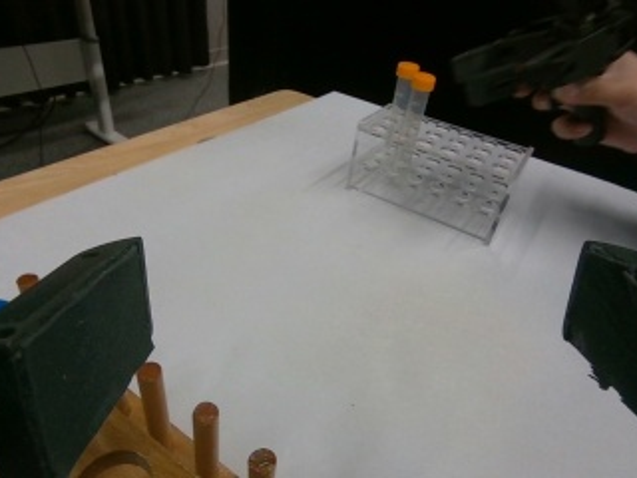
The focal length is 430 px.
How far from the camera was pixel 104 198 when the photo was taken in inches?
15.67

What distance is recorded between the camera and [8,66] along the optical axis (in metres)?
1.45

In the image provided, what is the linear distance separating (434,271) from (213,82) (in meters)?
2.45

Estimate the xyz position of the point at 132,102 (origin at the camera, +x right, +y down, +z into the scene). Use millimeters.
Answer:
(-940, -690, 2173)

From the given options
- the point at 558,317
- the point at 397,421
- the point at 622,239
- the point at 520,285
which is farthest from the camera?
the point at 622,239

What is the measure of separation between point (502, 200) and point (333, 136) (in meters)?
0.26

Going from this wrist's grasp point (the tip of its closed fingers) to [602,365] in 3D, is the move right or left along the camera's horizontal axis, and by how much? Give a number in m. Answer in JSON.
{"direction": "right", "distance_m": 0.043}

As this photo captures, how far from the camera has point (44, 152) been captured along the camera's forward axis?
1692mm

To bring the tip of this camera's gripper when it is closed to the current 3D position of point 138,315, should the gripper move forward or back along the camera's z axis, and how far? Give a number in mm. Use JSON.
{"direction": "back", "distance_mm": 30}

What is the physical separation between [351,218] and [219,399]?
220mm

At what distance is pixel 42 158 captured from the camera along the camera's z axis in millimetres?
1646

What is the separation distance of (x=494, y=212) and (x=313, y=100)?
0.37 metres

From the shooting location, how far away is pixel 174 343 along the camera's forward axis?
27.8 centimetres

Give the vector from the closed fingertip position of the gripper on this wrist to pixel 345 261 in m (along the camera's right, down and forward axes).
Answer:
(0.013, 0.011, 0.249)

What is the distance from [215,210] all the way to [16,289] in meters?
0.17

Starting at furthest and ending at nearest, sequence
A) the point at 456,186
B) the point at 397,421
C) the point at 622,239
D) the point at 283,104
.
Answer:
the point at 283,104, the point at 622,239, the point at 456,186, the point at 397,421

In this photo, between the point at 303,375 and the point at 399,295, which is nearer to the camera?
the point at 303,375

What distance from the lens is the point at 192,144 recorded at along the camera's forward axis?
549mm

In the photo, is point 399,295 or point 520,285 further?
point 520,285

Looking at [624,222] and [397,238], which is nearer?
[397,238]

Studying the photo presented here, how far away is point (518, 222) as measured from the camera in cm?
44.2

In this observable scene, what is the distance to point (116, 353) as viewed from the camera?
0.252 ft

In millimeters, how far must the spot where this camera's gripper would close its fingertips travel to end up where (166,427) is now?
142

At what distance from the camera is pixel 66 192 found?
435 mm

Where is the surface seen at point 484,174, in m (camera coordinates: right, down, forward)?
(0.145, -0.057, 0.378)

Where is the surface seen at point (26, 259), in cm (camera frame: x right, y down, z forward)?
(-22.0, 1.6, 32.3)

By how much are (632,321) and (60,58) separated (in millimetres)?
1913
